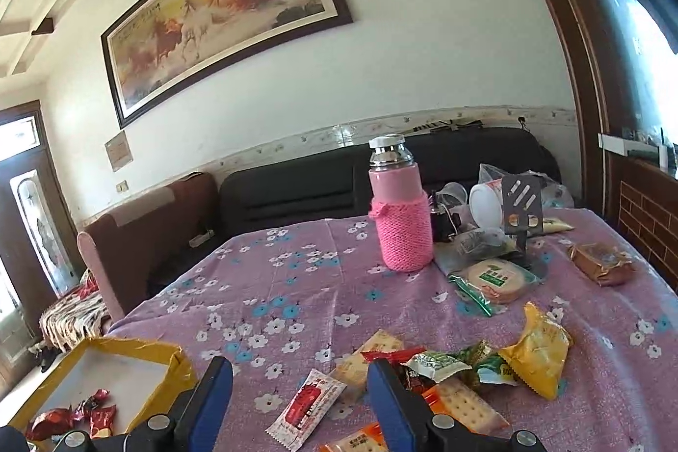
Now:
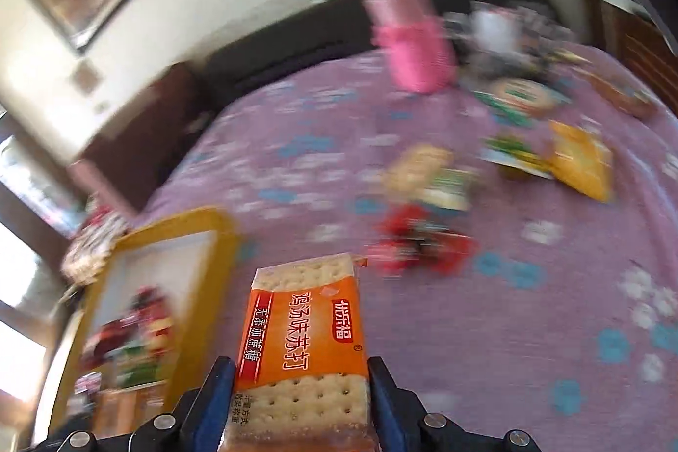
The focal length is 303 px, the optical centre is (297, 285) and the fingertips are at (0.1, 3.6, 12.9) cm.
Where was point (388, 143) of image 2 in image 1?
[350, 324]
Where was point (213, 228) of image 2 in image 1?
[172, 366]
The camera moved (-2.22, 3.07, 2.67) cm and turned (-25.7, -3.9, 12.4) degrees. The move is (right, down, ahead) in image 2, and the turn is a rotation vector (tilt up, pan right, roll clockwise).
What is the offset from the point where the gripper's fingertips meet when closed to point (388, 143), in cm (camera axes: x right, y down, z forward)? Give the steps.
Same point in image 1: (350, 324)
Lens distortion: too large to triangulate
Depth ≈ 28.3 cm
Right of the camera ≈ 9.6 cm
Down from the camera ≈ -14.9 cm
Offset = (right, down, depth) − fingertips = (9.6, -14.9, 28.3) − (0.1, 3.6, 12.9) = (9.5, -18.5, 15.4) cm
If I closed now, would that point be between the fingertips? no
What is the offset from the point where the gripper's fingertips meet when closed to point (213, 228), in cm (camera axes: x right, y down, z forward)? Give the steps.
Same point in image 1: (172, 366)
Lens distortion: too large to triangulate
Depth ≈ 32.3 cm
Right of the camera ≈ -9.4 cm
Down from the camera ≈ -6.3 cm
Offset = (right, down, depth) − fingertips = (-9.4, -6.3, 32.3) − (0.1, 3.6, 12.9) = (-9.5, -9.9, 19.4) cm
If I closed now, would that point be between the fingertips? no
